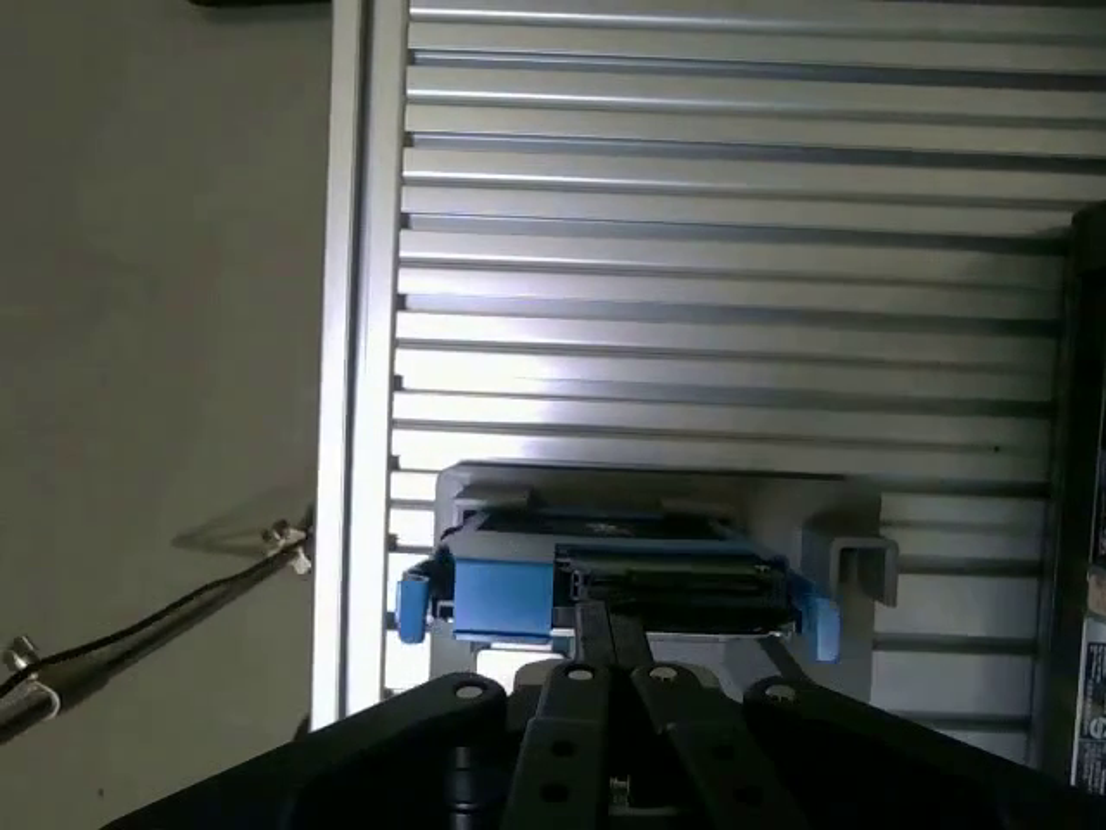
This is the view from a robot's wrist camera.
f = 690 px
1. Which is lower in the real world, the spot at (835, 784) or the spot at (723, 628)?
The spot at (723, 628) is lower.
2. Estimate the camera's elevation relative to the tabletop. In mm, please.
It's 342 millimeters up.
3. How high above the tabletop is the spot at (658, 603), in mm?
It's 158 millimeters up.
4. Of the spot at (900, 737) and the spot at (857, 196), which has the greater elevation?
The spot at (900, 737) is higher.
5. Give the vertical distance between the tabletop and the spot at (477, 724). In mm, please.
It's 241 millimeters up.
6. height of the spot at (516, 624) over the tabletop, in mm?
It's 162 millimeters up.
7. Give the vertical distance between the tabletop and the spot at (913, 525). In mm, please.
It's 0 millimeters up.
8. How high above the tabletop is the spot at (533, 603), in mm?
It's 161 millimeters up.
